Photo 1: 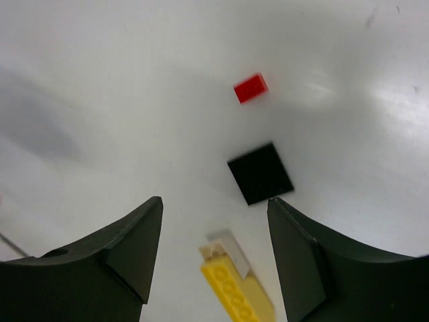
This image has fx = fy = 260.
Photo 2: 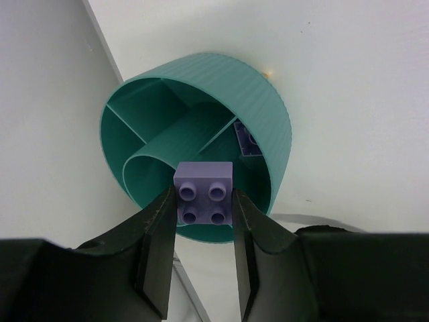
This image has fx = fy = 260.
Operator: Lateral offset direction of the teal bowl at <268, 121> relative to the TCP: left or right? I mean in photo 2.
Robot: Right!
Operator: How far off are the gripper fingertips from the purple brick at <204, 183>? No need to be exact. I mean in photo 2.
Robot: The fingertips are 0.01 m from the purple brick at <204, 183>.
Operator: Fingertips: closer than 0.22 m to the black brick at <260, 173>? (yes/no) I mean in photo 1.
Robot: Yes
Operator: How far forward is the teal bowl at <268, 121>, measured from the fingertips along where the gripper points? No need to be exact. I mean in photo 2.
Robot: Around 0.05 m to go.
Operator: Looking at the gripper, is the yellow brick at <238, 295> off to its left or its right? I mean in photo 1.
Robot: Confirmed: right.
